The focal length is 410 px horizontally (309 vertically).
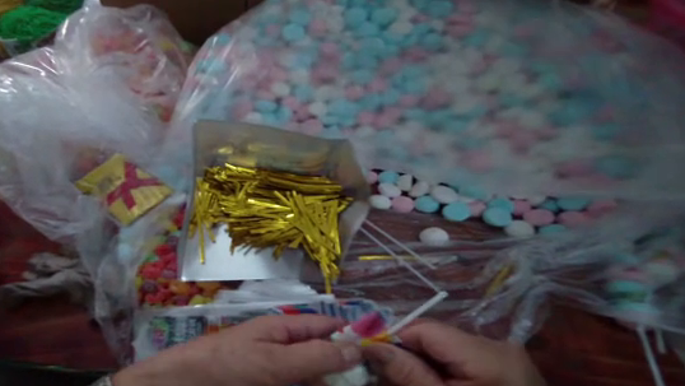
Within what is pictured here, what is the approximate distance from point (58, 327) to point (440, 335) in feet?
1.062

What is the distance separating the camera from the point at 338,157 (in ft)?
1.418

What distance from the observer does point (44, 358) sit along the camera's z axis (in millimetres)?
305

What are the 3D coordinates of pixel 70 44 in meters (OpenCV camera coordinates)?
(-0.305, -0.226, 0.407)

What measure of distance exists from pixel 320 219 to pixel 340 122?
0.166 meters

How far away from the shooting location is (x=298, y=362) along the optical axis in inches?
8.50

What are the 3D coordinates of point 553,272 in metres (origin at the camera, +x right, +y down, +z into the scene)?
(0.189, 0.098, 0.438)

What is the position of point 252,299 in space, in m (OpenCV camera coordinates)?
(-0.076, 0.120, 0.339)

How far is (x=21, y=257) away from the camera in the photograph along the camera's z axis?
369mm

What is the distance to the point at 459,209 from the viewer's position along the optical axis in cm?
47.6

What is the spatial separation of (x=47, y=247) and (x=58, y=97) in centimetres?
22.2

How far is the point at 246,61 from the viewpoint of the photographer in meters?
0.446

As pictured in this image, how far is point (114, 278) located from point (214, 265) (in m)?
0.093

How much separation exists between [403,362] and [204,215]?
0.264 meters

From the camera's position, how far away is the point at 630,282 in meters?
0.421

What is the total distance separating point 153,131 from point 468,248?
0.365 m

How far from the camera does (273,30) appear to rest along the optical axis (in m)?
0.472

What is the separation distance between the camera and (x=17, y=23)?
53.18 inches
